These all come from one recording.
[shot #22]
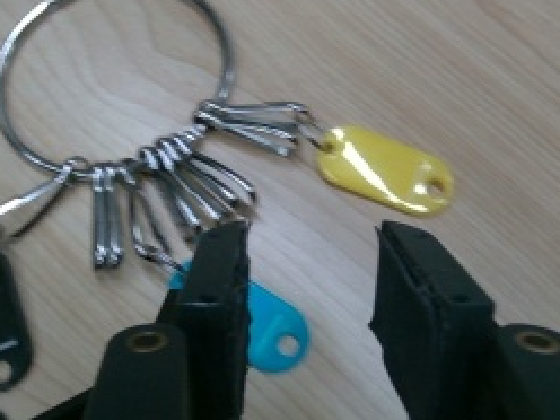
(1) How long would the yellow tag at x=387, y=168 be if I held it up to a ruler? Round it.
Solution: 5 cm
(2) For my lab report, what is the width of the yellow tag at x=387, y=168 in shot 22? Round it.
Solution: 2 cm
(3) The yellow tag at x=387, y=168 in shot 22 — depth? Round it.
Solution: 17 cm
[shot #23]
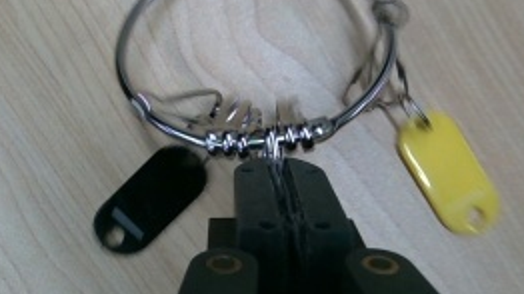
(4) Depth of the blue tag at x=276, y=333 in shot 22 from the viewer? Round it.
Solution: 15 cm
